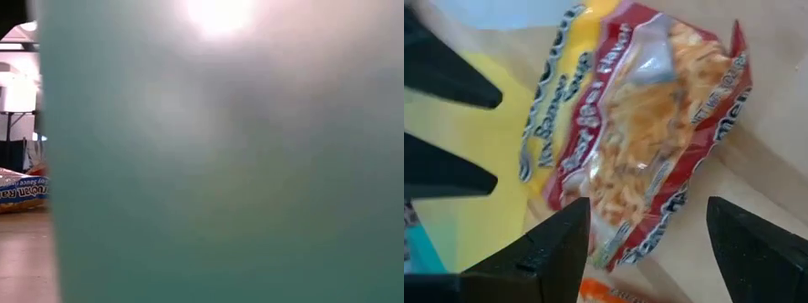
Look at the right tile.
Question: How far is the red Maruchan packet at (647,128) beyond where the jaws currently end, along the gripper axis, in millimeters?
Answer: Something like 24 millimeters.

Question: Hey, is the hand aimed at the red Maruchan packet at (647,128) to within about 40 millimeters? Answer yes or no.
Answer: Yes.

